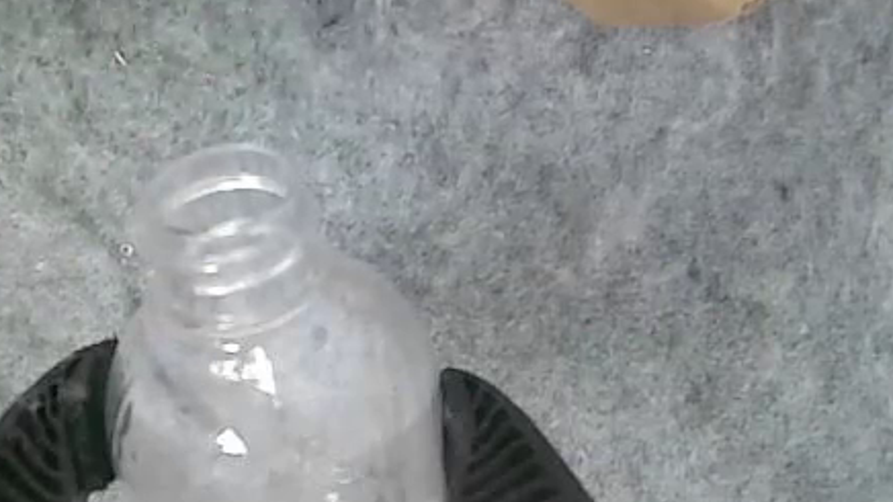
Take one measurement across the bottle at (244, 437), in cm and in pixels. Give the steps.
Actual size: about 4.4 cm
Endpoints: (113, 437), (439, 437)
Size in the image = 439 - 113 = 326 px
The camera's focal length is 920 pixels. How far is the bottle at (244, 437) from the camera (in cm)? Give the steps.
Distance = focal length * actual size / size in the image = 920 * 4.4 / 326 = 12.4 cm
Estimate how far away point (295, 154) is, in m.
0.187
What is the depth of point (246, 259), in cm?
12.6
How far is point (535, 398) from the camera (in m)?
0.202
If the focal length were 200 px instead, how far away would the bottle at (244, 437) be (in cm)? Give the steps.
Distance = focal length * actual size / size in the image = 200 * 4.4 / 326 = 2.7 cm
